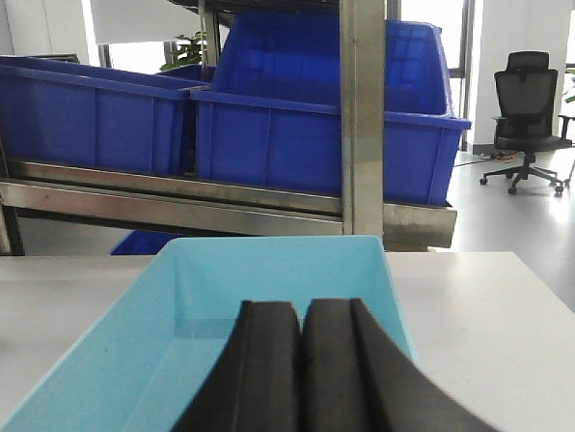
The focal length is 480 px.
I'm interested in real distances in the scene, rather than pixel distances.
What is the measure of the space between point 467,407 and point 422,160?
1.304 feet

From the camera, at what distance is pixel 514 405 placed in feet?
1.427

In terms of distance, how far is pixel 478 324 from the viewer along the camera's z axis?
0.563m

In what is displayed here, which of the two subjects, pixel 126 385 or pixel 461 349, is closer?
pixel 126 385

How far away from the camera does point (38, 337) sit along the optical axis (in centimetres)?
58.6

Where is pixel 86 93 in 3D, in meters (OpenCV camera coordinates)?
(-0.332, -0.203, 0.793)

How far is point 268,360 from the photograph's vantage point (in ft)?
0.288

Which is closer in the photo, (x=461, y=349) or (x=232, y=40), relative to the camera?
(x=461, y=349)

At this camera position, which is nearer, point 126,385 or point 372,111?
point 126,385

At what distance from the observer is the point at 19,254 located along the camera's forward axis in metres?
0.813

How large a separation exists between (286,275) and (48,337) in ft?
0.969

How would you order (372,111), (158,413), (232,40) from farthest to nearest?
(232,40) > (372,111) > (158,413)

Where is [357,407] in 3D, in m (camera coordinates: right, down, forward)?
(0.011, 0.030, 0.076)

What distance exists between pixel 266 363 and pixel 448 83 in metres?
0.840

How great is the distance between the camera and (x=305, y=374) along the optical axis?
0.285 ft

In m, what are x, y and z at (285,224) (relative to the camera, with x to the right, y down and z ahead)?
(-0.004, 0.014, 0.780)

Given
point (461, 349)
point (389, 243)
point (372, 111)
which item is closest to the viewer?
point (461, 349)

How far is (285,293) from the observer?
0.563 meters

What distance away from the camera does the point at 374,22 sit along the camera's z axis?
2.065 feet

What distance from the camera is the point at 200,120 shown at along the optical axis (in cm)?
79.1

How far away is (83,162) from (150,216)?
15.2cm

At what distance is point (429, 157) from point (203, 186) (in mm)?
369

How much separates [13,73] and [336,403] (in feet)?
2.874
